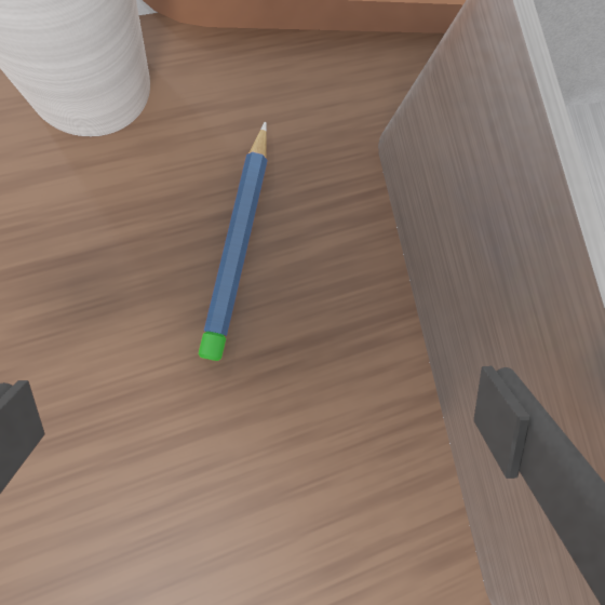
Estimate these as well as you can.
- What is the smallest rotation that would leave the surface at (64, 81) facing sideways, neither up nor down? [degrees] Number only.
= 3
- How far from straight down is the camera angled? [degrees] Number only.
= 13
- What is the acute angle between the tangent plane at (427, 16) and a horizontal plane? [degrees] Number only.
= 90
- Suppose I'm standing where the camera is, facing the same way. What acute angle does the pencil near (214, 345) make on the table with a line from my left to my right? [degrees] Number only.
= 79
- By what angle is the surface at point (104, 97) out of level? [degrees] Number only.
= 87
